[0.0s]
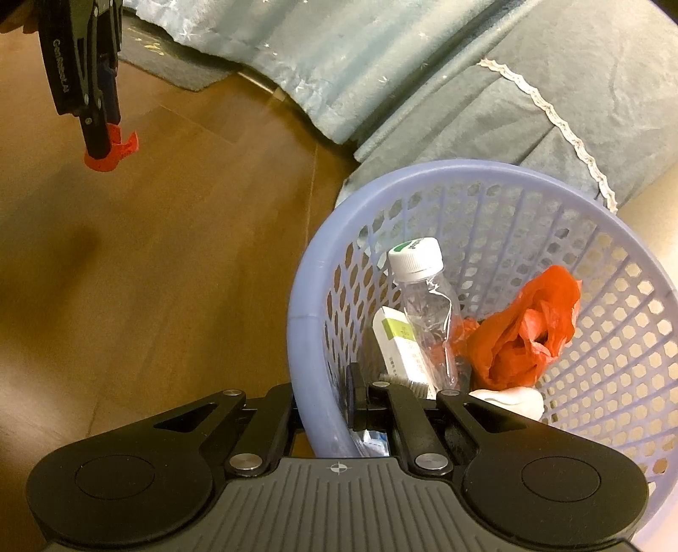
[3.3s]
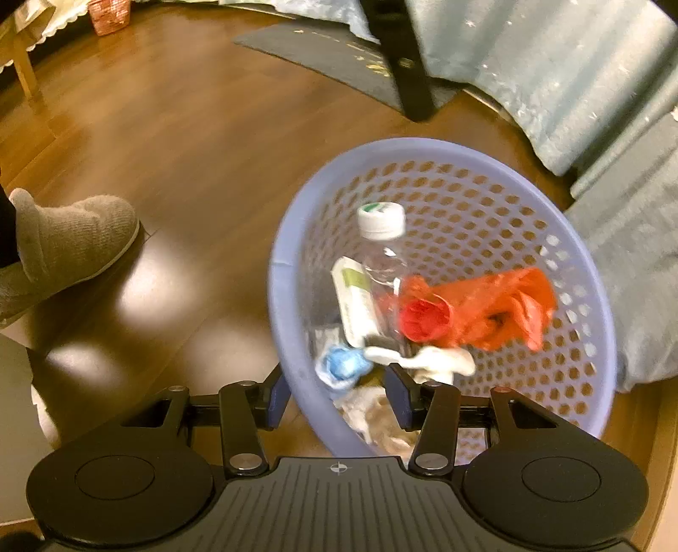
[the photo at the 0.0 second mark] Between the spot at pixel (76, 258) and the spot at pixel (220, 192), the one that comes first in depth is the spot at pixel (76, 258).
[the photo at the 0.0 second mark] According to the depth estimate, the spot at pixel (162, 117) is 34.8 cm from the camera.
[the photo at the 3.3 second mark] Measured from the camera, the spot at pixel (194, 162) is 39.1 cm away.
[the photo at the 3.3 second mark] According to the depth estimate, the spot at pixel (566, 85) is 37.5 cm from the camera.
